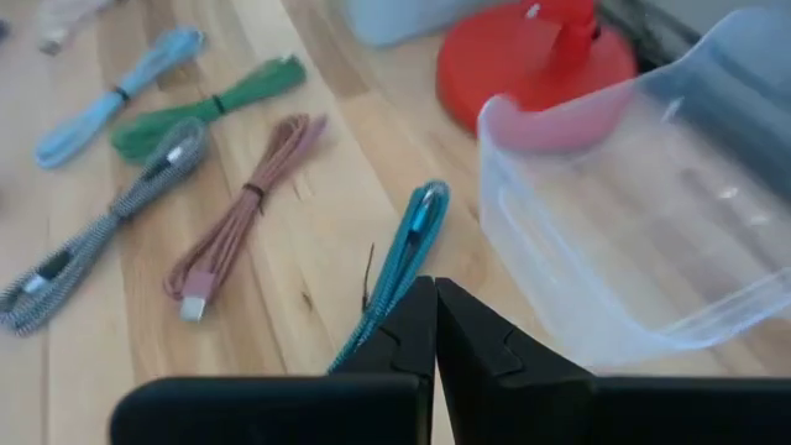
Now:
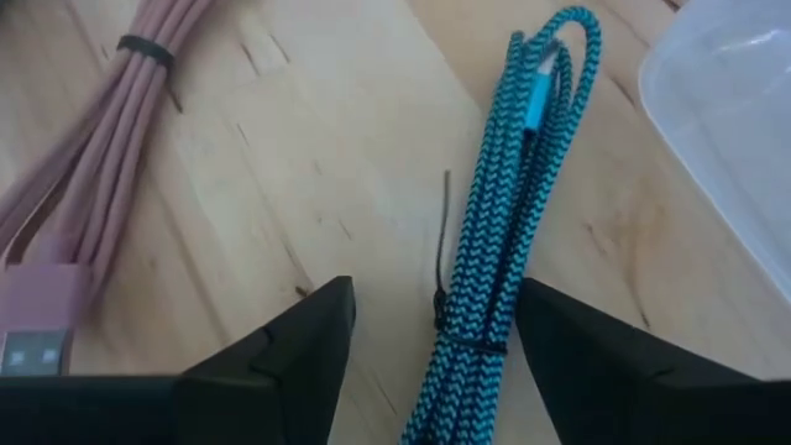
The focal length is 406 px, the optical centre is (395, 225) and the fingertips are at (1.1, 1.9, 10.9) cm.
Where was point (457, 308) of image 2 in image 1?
[370, 302]
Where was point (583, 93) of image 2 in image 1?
[442, 215]
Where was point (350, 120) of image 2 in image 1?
[337, 221]
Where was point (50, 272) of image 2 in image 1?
[203, 275]
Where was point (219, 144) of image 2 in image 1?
[277, 230]
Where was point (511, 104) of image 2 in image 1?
[408, 219]
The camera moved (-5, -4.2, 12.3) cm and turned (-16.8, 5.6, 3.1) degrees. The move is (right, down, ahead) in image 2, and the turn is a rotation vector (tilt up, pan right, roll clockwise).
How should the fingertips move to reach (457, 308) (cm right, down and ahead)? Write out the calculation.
Same point in image 1: (370, 302)
Lens distortion: small
Without the rotation = (370, 302) rotated by (16.8, -5.6, -3.1) degrees = (331, 184)
Shift in x = 331 - 457 = -126 px
Pixels from centre = 331 - 395 = -64 px
Depth = (focal length * move right - pixels from centre * move ahead) / shift = (406 * (-5) - (-64) * 12.3) / (-126) = (-2030 - (-787.2)) / (-126) = -1242.8 / (-126) = 9.9 cm
Right of the camera = (x - centre x) * depth / focal length = (457 - 395) * 9.9 / 406 = 1.5 cm
Down from the camera = (y - centre y) * depth / focal length = (308 - 225) * 9.9 / 406 = 2.0 cm
From the fingertips = (right, down, depth) - fingertips = (1.5, 2.0, 9.9) - (1.1, 1.9, 10.9) = (0.4, 0.1, -1.0) cm
If I closed now, would that point be between the fingertips? yes
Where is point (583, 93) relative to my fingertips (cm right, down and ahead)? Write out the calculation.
Same point in image 1: (442, 215)
Lens distortion: small
Without the rotation = (442, 215) rotated by (16.8, -5.6, -3.1) degrees = (399, 90)
Shift in x = 399 - 583 = -184 px
Pixels from centre = 399 - 395 = 4 px
Depth = (focal length * move right - pixels from centre * move ahead) / shift = (406 * (-5) - 4 * 12.3) / (-184) = (-2030 - 49.2) / (-184) = -2079.2 / (-184) = 11.3 cm
Right of the camera = (x - centre x) * depth / focal length = (583 - 395) * 11.3 / 406 = 5.2 cm
Down from the camera = (y - centre y) * depth / focal length = (93 - 225) * 11.3 / 406 = -3.7 cm
From the fingertips = (right, down, depth) - fingertips = (5.2, -3.7, 11.3) - (1.1, 1.9, 10.9) = (4.1, -5.6, 0.4) cm
If I closed now, would that point be between the fingertips? no
